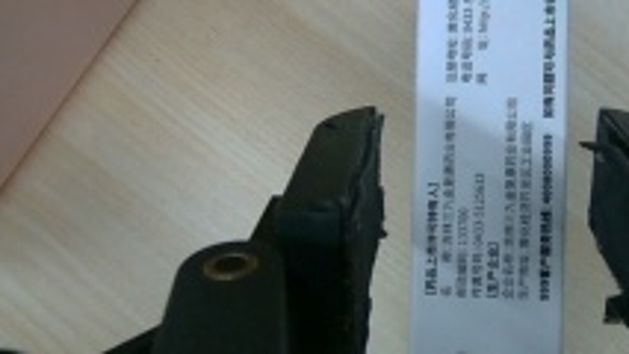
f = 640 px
dist the spot at (7, 48) to the spot at (157, 87), in cm?
Answer:
5.1 cm
How far does the spot at (509, 92) sit from the spot at (181, 1), in cm?
Answer:
14.4 cm
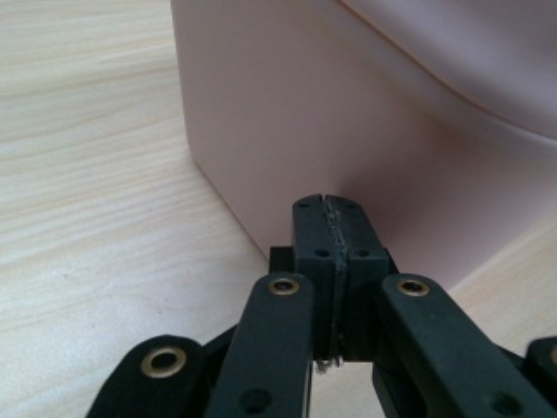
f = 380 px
dist the spot at (380, 382) to the spot at (528, 251), in cm?
Answer:
17.4 cm
How far does the spot at (61, 16) sit from the spot at (321, 105), in cm?
Answer:
28.2 cm
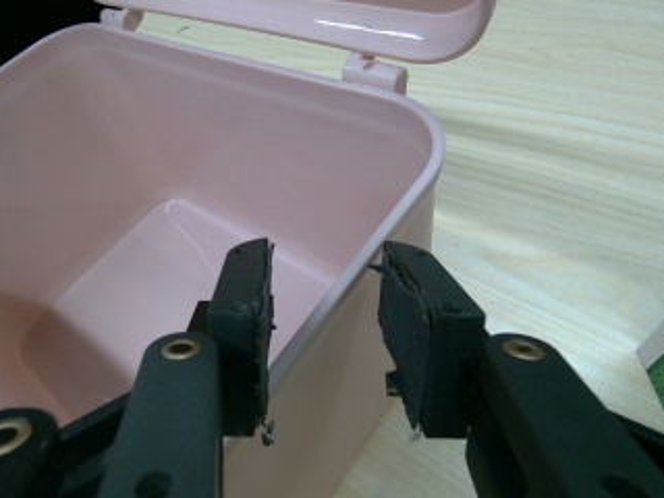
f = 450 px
dist the spot at (617, 264) to the spot at (507, 279), in cm?
Answer:
5.2 cm
How far does the spot at (592, 247) sit from the spot at (499, 376), in cm?
Answer:
21.0 cm
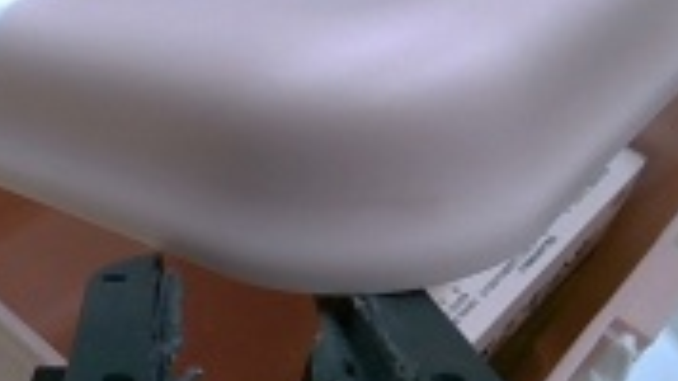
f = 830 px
dist the spot at (260, 241) to the spot at (5, 321), in cm?
Answer:
7.1 cm
How far does the spot at (302, 112) sit from the spot at (173, 17), in cm?
Answer:
2.4 cm
